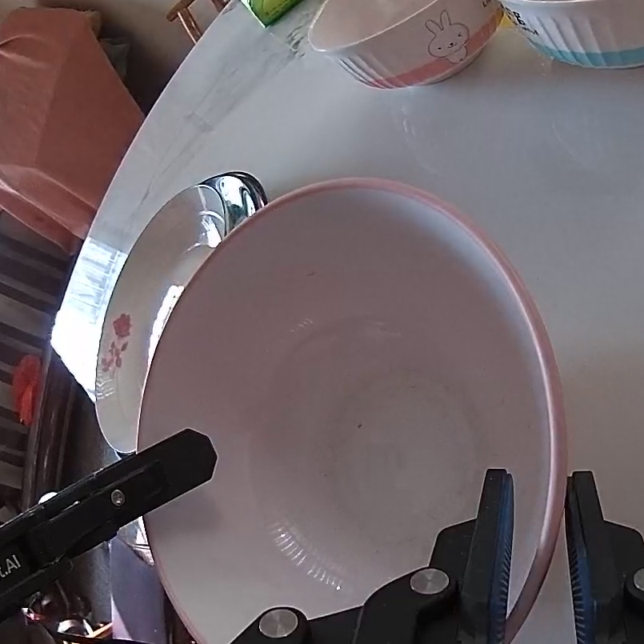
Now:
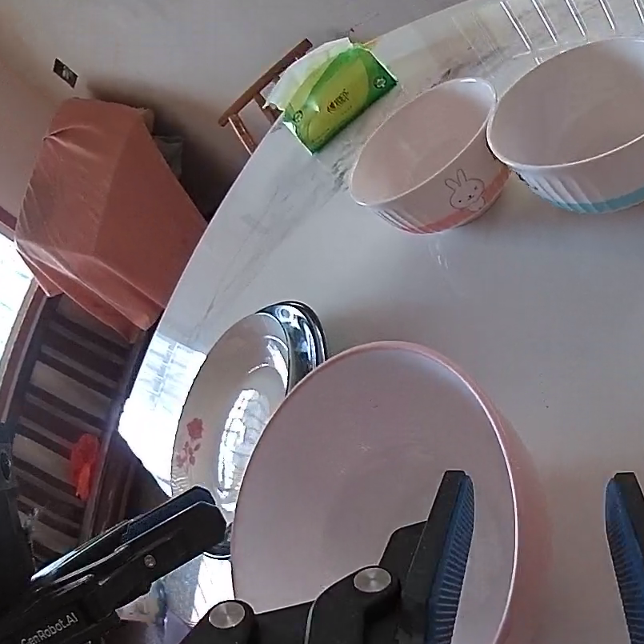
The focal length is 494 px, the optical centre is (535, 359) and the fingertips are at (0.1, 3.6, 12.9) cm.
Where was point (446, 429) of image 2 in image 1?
[419, 298]
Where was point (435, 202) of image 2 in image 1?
[412, 48]
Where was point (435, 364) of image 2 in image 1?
[411, 205]
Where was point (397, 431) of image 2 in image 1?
[353, 300]
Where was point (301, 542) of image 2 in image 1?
[224, 438]
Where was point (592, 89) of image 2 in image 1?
out of view
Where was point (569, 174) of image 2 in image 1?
[580, 13]
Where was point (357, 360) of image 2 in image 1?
[304, 204]
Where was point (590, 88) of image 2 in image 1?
out of view
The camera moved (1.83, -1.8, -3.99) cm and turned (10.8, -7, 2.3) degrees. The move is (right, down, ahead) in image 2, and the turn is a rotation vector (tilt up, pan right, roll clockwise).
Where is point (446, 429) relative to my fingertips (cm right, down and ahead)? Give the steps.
In image 1: (419, 298)
Lens distortion: small
Without the rotation = (419, 298) rotated by (-10.8, 7, -2.3) degrees = (481, 395)
Disparity in x = 481 - 446 = 35 px
Pixels from centre = 481 - 535 = -54 px
Depth = (focal length * move right - pixels from centre * move ahead) / disparity = (494 * 1.83 - (-54) * (-3.99)) / 35 = (904.02 - 215.46) / 35 = 688.56 / 35 = 19.7 cm
Right of the camera = (x - centre x) * depth / focal length = (446 - 535) * 19.7 / 494 = -3.5 cm
Down from the camera = (y - centre y) * depth / focal length = (429 - 359) * 19.7 / 494 = 2.8 cm
Offset = (right, down, depth) - fingertips = (-3.5, 2.8, 19.7) - (0.1, 3.6, 12.9) = (-3.6, -0.8, 6.8) cm
Would the fingertips close on that exact spot? no
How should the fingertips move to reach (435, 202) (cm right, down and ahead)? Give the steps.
In image 1: (412, 48)
Lens distortion: too large to triangulate
Depth by eye ~ 26.9 cm
Right of the camera ~ -5.7 cm
Down from the camera ~ -9.0 cm
Offset = (right, down, depth) - fingertips = (-5.7, -9.0, 26.9) - (0.1, 3.6, 12.9) = (-5.8, -12.6, 14.0) cm
Would the fingertips close on that exact spot? no
